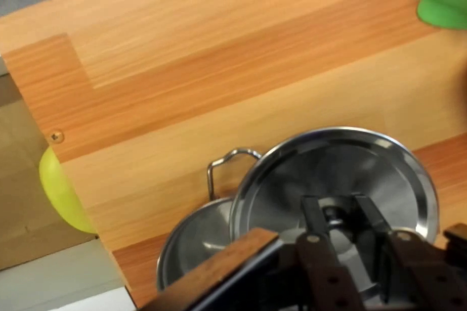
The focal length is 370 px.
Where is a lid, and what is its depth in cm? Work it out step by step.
Pixel: (335, 161)
Edge pixels: (243, 181), (432, 185)
Apparent size = sqrt((432 - 243)**2 + (185 - 181)**2) = 189 px
Actual size ~ 9.1 cm
Depth = focal length * actual size / apparent size = 370 * 9.1 / 189 = 17.8 cm
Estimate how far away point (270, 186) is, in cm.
17.8
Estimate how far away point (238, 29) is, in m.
0.193
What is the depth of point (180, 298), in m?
0.096
